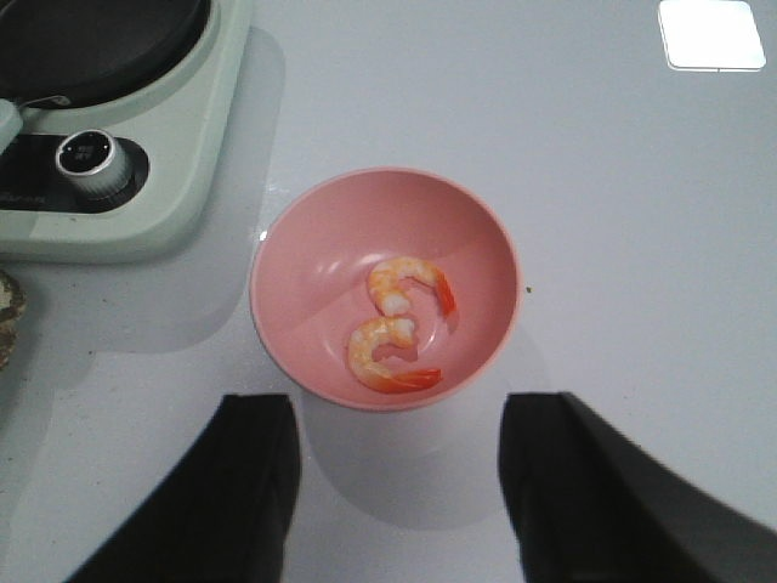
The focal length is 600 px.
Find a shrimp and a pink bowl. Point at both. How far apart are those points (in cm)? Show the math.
Shrimp: pixel (381, 330), depth ≈ 32.9 cm
Pink bowl: pixel (366, 218), depth ≈ 34.0 cm
Difference across the image ≈ 6.4 cm
Depth difference = 34.0 - 32.9 = 1.1 cm
Straight-line distance = √(difference across the image² + depth difference²) = √(6.4² + 1.1²) = 6.5 cm
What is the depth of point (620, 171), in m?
0.39
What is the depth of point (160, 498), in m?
0.08
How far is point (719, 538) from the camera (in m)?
0.07
